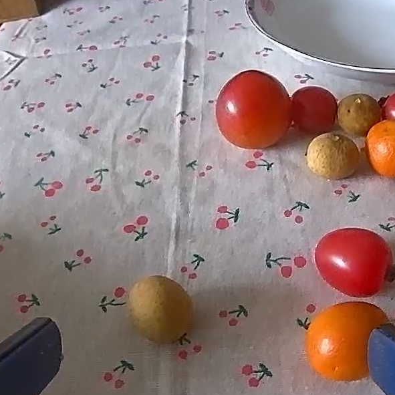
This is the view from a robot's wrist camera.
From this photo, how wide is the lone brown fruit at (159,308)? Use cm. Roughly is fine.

3 cm.

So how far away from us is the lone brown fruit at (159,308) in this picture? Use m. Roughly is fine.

0.20 m.

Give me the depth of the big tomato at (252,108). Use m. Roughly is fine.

0.26 m.

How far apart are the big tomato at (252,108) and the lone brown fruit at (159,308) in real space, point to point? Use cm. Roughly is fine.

12 cm.

